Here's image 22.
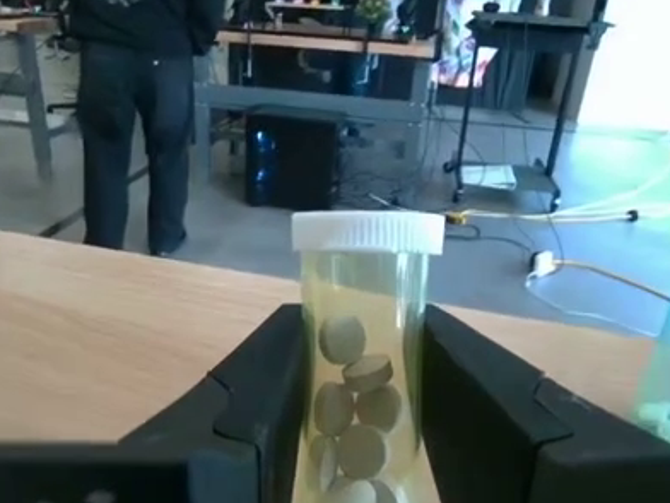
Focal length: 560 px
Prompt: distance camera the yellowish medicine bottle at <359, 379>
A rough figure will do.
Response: approximately 0.1 meters

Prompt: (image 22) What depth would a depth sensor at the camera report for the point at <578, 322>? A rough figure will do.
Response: approximately 2.2 meters

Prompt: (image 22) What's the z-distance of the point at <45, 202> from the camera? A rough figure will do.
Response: approximately 2.9 meters

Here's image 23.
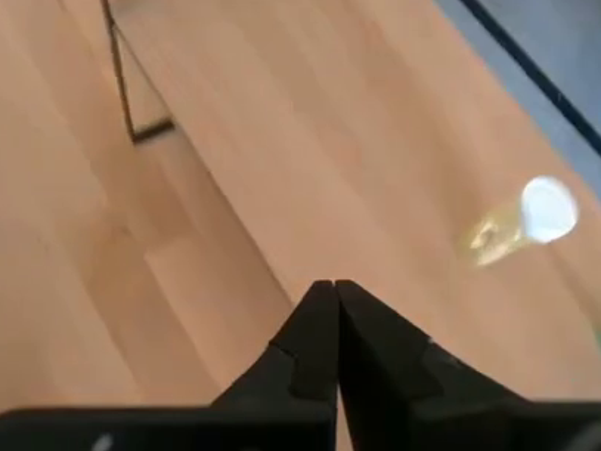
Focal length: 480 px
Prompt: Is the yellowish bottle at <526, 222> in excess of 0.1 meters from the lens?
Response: yes

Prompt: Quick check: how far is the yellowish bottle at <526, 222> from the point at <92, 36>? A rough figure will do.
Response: approximately 0.4 meters

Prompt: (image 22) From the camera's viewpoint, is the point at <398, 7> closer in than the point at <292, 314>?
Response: no

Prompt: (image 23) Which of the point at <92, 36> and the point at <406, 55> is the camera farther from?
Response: the point at <92, 36>

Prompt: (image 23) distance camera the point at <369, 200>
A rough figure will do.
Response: approximately 0.3 meters

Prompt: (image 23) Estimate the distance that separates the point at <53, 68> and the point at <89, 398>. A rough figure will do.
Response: approximately 0.3 meters

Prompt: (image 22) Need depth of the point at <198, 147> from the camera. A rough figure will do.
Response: approximately 3.4 meters

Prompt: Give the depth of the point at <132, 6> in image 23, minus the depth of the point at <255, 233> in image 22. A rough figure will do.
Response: -2.5 meters

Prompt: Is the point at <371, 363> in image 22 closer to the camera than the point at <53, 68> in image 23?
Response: yes

